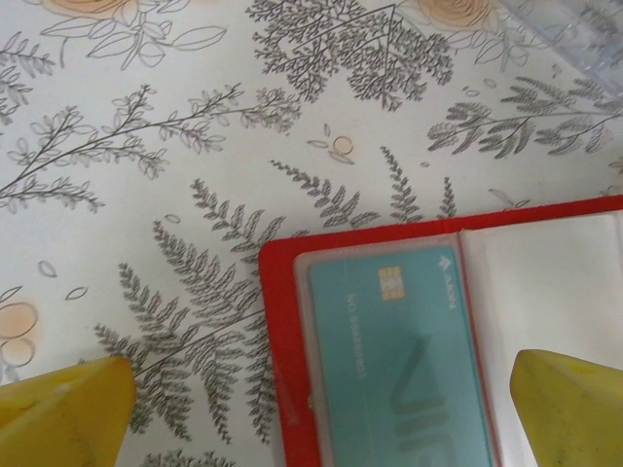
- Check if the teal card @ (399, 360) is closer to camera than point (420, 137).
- Yes
